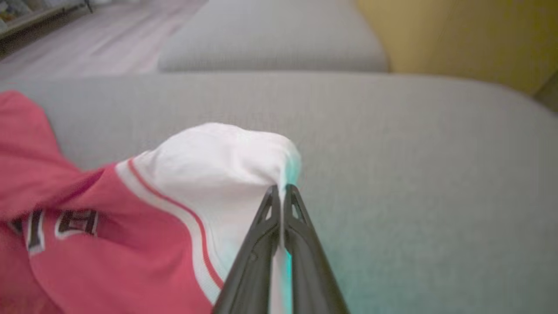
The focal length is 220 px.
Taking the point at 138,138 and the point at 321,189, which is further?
the point at 138,138

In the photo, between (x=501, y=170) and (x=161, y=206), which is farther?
(x=501, y=170)

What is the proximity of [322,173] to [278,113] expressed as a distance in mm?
97

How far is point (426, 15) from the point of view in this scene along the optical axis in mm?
398

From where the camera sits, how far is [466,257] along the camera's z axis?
14.6cm

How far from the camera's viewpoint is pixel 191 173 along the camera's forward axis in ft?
0.49

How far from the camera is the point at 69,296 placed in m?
0.12

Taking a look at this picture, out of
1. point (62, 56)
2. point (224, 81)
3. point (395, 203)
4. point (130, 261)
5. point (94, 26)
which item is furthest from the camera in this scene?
point (94, 26)

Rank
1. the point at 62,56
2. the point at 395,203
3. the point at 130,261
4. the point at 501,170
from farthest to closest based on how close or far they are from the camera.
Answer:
the point at 62,56
the point at 501,170
the point at 395,203
the point at 130,261

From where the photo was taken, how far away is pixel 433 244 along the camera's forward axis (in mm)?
152

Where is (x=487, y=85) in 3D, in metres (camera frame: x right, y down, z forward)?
(0.316, -0.136, 0.312)

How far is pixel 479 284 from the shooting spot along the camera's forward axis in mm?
136

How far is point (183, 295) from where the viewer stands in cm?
12.5

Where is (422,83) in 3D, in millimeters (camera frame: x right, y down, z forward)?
(205, -132, 303)

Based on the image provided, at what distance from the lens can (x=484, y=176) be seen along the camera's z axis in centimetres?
18.8

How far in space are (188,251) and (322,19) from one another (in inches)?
24.65

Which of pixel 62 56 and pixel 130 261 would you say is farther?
pixel 62 56

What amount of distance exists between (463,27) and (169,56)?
1.929ft

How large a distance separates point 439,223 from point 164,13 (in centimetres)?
268.2

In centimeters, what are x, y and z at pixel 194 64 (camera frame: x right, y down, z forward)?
(-18.9, -24.7, 47.6)

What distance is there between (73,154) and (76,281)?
14.4cm

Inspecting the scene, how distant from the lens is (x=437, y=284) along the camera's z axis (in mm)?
137
